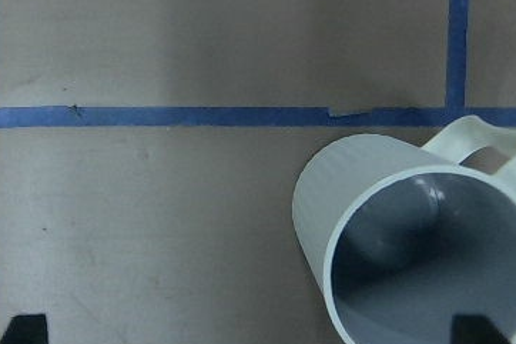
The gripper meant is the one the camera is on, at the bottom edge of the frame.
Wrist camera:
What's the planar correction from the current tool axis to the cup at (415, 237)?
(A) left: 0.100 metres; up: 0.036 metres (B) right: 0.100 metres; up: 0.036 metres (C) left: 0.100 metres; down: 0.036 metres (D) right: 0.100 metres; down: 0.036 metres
(D) right: 0.100 metres; down: 0.036 metres
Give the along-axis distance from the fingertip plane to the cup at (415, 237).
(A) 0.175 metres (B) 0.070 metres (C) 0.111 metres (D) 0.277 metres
(A) 0.175 metres
